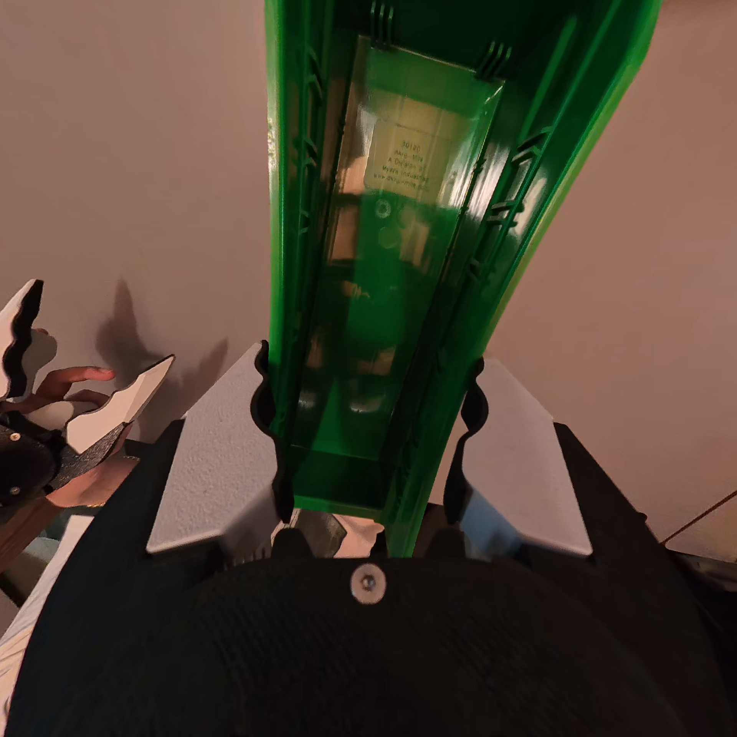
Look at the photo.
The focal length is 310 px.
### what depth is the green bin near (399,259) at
about 193 mm

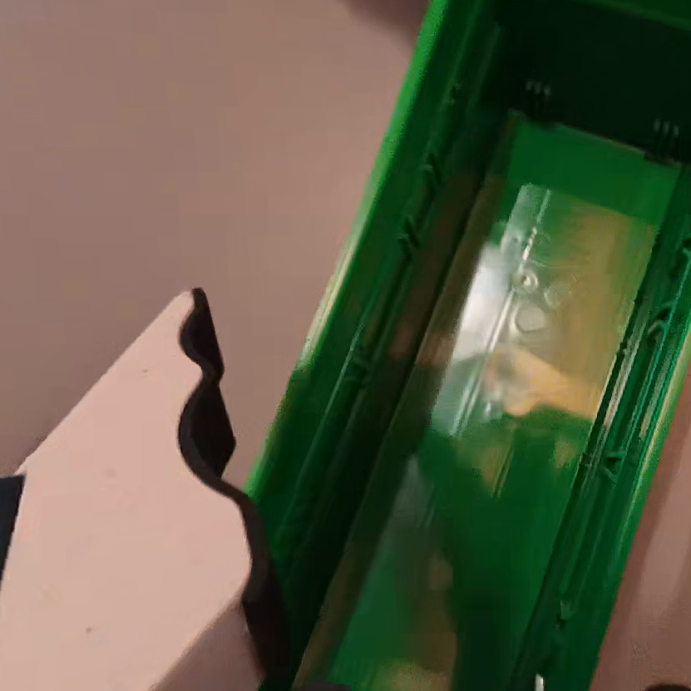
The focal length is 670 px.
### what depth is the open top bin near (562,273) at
about 266 mm

